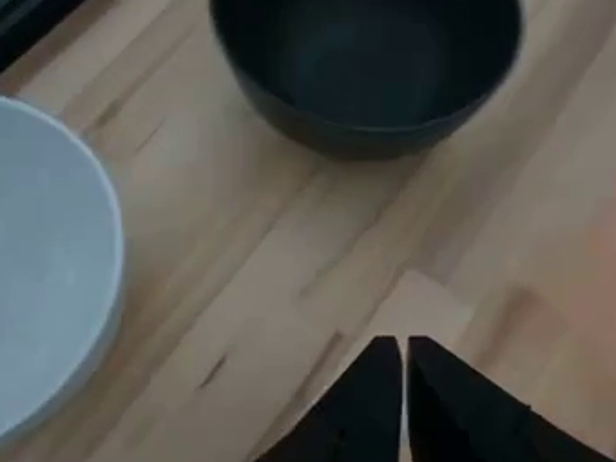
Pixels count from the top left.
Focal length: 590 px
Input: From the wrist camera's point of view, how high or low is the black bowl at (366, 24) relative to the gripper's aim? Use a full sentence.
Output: The end-effector-frame vertical offset from the gripper line to the black bowl comes out to 73 millimetres up.
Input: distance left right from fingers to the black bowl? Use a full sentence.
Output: The left-right offset of the black bowl with respect to the end effector is 6 millimetres to the left.
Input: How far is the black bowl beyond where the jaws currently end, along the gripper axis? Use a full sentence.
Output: Only counting the approach direction, the black bowl is forward of the fingertip plane by 268 millimetres.
